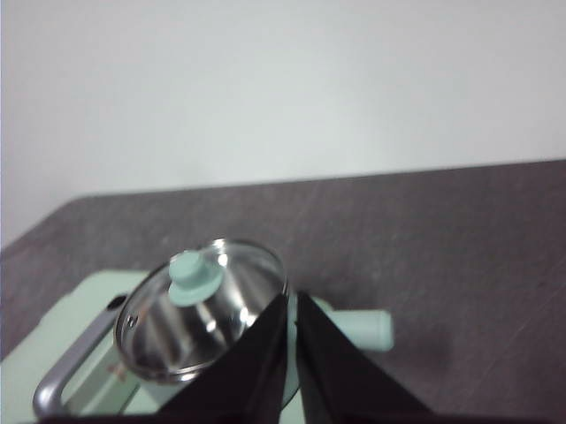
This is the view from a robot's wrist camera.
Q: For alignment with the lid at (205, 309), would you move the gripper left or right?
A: I'm going with left.
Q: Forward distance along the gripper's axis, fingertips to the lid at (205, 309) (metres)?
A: I'd say 0.177 m.
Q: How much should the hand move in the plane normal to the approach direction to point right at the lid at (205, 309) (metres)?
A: The gripper should go 0.071 m left and 0.126 m down.
